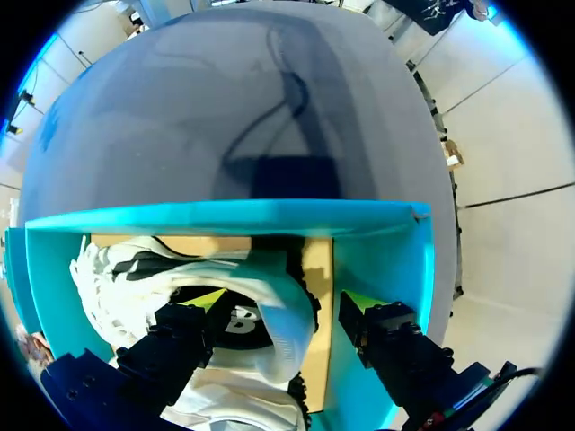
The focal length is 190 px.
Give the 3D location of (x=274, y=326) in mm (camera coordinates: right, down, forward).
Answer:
(-5, 49, 77)

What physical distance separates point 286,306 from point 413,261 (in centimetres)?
6.9

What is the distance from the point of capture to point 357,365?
117mm

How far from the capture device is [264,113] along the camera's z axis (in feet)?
0.71

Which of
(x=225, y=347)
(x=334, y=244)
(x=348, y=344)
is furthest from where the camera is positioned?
(x=334, y=244)

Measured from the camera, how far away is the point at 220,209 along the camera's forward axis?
0.06 meters

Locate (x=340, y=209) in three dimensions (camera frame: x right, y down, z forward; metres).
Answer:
(0.019, -0.004, 0.066)

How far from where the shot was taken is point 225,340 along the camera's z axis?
123mm

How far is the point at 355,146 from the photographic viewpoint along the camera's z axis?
221 mm

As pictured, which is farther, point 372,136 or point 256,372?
point 372,136

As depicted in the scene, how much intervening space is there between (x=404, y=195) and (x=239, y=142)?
0.23m

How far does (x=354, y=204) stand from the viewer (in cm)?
6.7

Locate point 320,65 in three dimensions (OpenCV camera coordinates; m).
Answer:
(0.056, -0.255, 0.232)

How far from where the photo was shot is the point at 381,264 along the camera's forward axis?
4.05 inches

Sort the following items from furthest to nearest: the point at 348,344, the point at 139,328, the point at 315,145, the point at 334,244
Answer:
1. the point at 315,145
2. the point at 334,244
3. the point at 348,344
4. the point at 139,328

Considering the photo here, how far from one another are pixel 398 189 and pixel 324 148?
0.11m

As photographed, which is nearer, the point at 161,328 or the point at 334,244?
the point at 161,328

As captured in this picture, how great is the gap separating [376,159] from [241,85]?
0.22 m

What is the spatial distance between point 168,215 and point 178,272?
62 millimetres

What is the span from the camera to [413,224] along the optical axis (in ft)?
0.24

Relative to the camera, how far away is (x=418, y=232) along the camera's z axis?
7.0 cm

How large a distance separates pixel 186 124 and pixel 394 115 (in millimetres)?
311

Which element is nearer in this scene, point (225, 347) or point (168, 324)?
point (168, 324)
